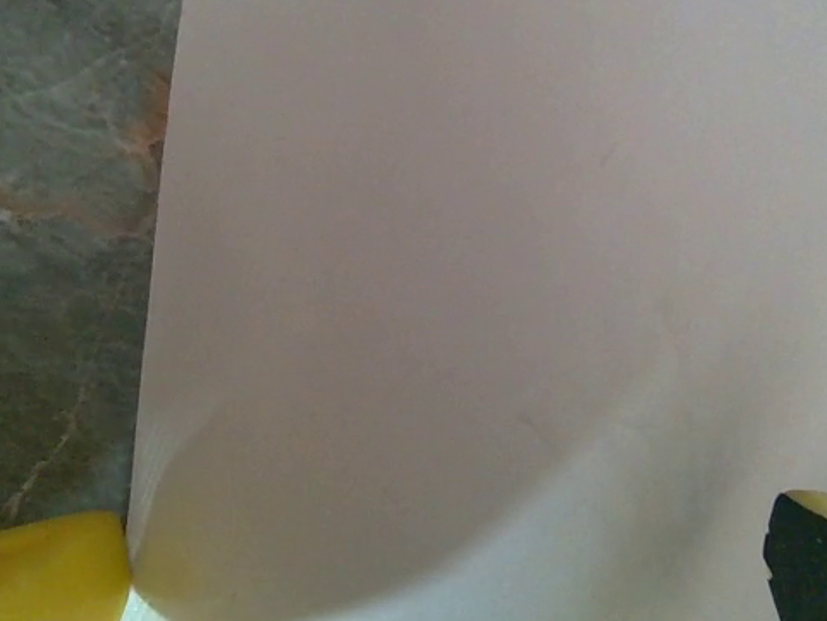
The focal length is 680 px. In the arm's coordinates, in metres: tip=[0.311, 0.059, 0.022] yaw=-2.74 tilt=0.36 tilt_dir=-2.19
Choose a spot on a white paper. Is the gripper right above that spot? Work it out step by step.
White paper: pixel (575, 224)
Spot straight below the gripper: (420, 481)
Offset right in the picture ≈ 0.025 m
Offset up in the picture ≈ 0.039 m
Picture right, in the arm's axes = (cos(yaw), sin(yaw)) = (cos(-2.74), sin(-2.74)) = (-0.920, -0.391)
Picture up, in the arm's axes = (-sin(yaw), cos(yaw)) = (0.391, -0.920)
Move = offset right × picture right + offset up × picture up = 0.025 × (-0.920, -0.391) + 0.039 × (0.391, -0.920) = (-0.008, -0.046) m
Goal = tip + move = (0.311, 0.059) + (-0.008, -0.046) = (0.303, 0.013) m
Length of the move = √((-0.008)² + (-0.046)²) = 0.047 m
Lined up (within 0.02 m)? 0.047 ≥ 0.02, so no
